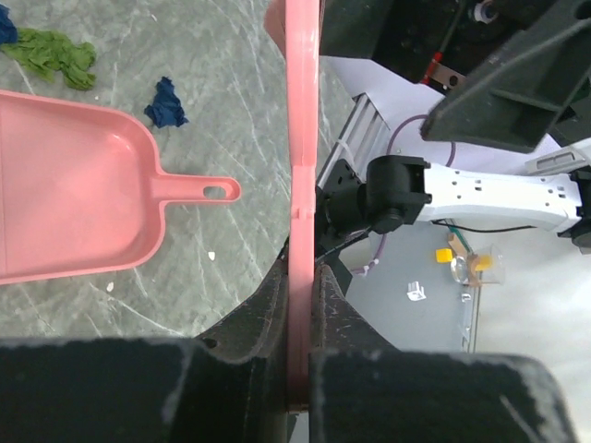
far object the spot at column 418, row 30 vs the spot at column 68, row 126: The spot at column 68, row 126
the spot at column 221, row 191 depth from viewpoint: 44.6 cm
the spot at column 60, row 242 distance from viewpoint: 32.4 cm
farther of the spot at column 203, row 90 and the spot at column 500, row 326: The spot at column 500, row 326
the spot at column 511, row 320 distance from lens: 124.0 cm
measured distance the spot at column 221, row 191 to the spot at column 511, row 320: 117.0 cm
